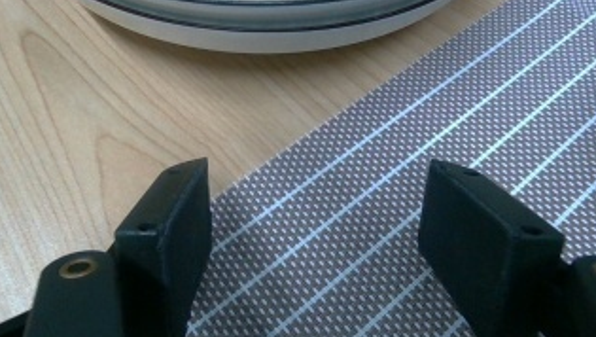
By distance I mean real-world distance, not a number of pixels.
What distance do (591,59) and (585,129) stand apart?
3.2 centimetres

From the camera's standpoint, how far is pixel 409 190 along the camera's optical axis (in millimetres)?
117

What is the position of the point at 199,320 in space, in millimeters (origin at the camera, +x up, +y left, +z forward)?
(-36, 23, 96)

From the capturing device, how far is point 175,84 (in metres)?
0.133

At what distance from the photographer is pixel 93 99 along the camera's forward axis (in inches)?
5.07

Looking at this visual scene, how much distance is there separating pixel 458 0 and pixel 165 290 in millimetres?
150

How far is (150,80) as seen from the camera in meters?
0.134

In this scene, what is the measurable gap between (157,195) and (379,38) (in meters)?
0.104

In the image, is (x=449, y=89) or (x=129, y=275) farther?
(x=449, y=89)

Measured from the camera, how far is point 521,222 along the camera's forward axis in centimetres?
6.8

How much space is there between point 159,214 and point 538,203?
0.101 metres

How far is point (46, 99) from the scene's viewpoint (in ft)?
0.420

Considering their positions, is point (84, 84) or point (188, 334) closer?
point (188, 334)

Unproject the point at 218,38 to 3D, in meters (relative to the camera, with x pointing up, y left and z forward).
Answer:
(0.034, 0.021, 0.108)

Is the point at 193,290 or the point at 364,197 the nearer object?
the point at 193,290

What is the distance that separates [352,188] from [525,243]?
5.5 cm

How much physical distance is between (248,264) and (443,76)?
89 mm

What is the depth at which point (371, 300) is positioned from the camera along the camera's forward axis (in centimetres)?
10.0

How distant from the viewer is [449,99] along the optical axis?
0.134m

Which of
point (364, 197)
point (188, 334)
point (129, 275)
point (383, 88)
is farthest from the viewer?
point (383, 88)

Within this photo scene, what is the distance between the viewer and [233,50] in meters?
0.114

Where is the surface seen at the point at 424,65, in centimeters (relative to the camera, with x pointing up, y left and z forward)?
(3.5, -4.3, 14.1)

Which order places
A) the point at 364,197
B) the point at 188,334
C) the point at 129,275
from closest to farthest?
the point at 129,275, the point at 188,334, the point at 364,197
